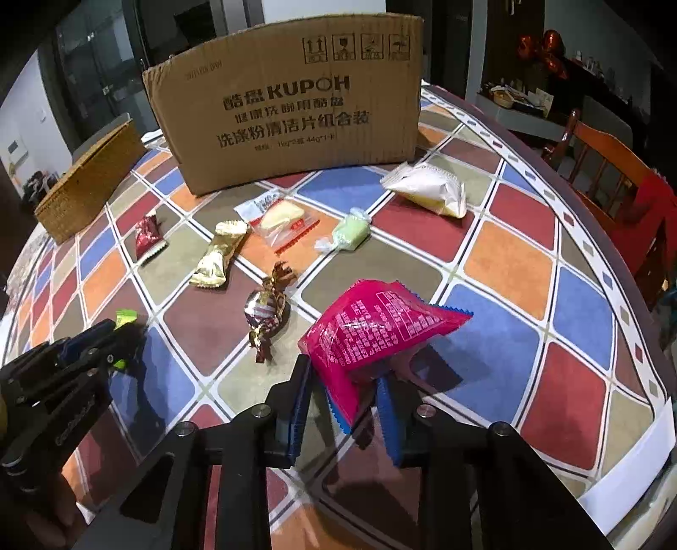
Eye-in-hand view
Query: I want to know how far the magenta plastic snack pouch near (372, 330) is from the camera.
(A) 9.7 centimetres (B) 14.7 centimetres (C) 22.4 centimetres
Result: A
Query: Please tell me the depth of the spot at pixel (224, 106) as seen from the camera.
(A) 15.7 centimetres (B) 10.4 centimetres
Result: A
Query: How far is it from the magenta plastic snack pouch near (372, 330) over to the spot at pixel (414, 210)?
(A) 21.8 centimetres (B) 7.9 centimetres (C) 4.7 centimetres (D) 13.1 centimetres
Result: D
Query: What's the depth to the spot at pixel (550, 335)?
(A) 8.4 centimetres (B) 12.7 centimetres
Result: B
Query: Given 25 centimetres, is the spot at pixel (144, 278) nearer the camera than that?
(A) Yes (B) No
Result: A
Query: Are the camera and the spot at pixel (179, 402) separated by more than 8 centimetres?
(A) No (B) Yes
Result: B
